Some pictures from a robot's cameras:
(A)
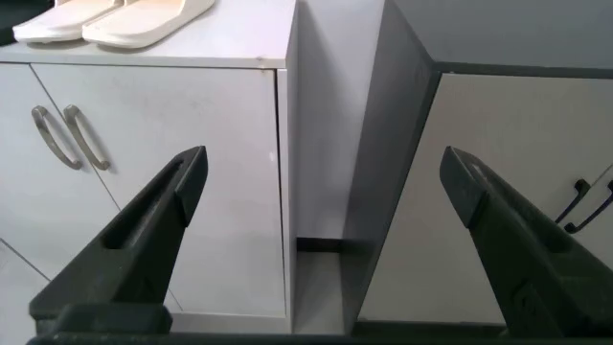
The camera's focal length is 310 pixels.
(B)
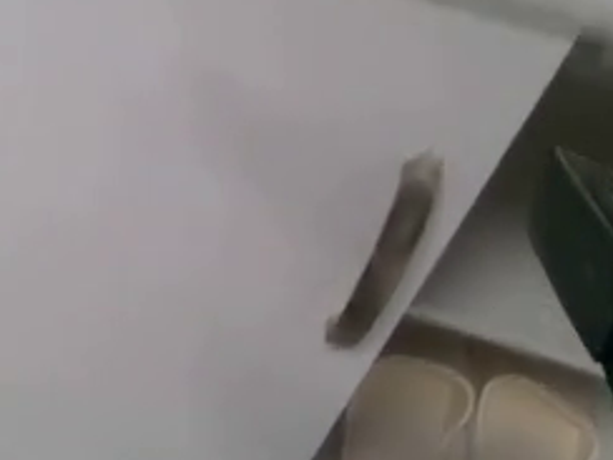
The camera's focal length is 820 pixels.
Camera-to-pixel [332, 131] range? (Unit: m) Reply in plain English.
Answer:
0.259 metres from the camera.
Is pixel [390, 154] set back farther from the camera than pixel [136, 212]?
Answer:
no
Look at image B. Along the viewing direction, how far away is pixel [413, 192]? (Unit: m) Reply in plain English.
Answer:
0.259 metres from the camera.
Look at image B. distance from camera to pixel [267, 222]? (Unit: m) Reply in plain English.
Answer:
0.295 metres from the camera.
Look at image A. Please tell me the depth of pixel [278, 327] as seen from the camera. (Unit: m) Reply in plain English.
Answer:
0.765 metres.
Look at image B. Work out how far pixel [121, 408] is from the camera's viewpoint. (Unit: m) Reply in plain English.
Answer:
Estimated at 0.426 metres.
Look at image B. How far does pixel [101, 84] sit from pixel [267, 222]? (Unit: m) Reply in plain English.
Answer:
It comes to 0.077 metres.
